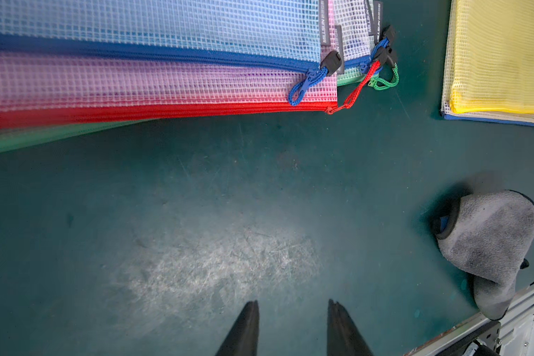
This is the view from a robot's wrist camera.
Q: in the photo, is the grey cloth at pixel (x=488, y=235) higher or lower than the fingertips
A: Higher.
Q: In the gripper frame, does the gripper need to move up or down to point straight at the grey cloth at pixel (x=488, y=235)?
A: Down.
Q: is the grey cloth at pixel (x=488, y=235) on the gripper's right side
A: Yes
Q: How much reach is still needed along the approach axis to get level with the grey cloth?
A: Approximately 7.4 in.
